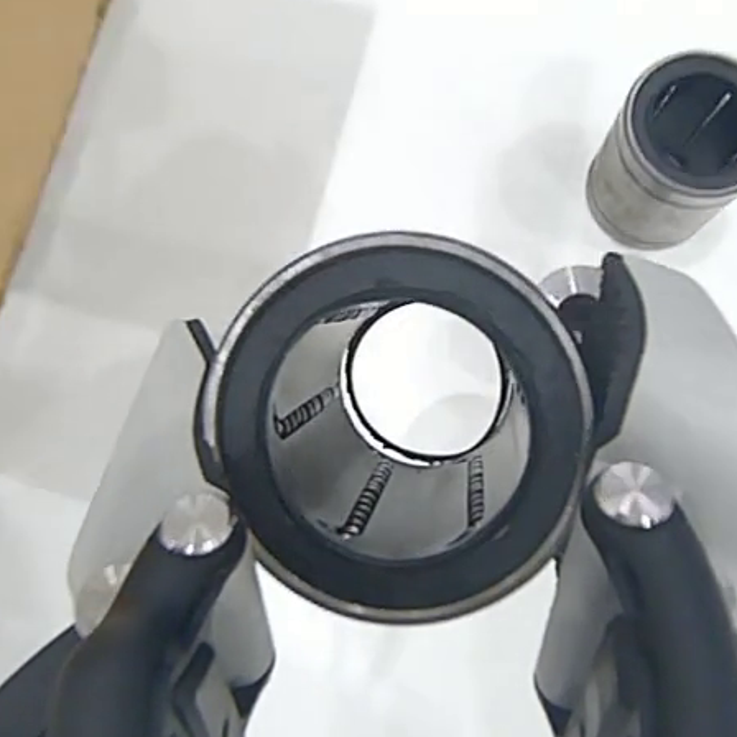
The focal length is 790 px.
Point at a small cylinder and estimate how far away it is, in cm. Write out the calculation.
Location: (696, 130)
Edge pixels: (626, 99), (728, 201)
Size in the image = sqrt((728 - 626)**2 + (201 - 99)**2) = 144 px
Real size ~ 4.8 cm
Depth = focal length * real size / size in the image = 790 * 4.8 / 144 = 26.3 cm
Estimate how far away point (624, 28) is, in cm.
33.5
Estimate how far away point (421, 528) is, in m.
0.10
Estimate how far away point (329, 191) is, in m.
0.33
